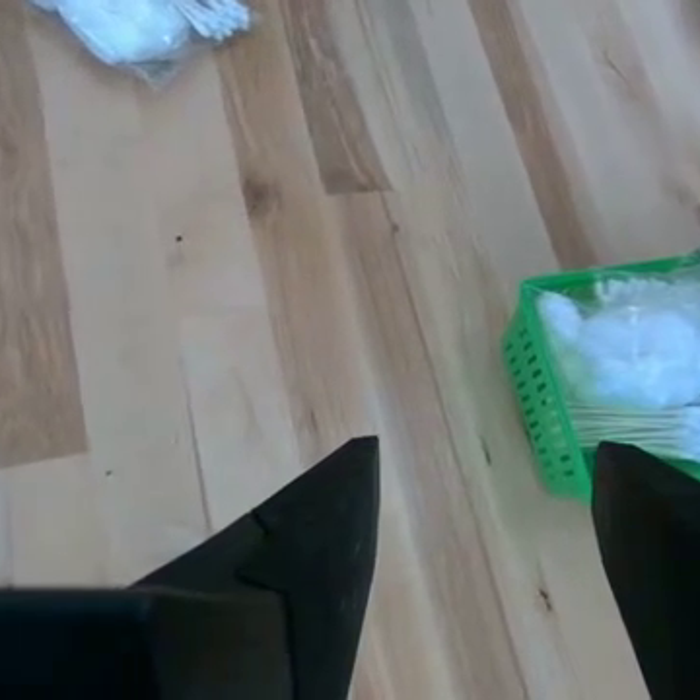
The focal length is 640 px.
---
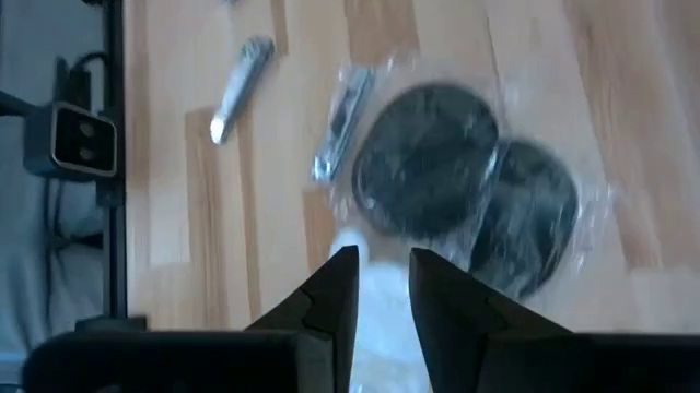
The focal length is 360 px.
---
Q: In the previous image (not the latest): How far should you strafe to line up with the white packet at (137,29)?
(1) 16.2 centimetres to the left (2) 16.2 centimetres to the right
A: 1
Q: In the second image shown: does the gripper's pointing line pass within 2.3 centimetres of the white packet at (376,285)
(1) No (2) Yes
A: 1
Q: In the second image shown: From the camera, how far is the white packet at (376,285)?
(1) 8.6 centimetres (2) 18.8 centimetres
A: 2
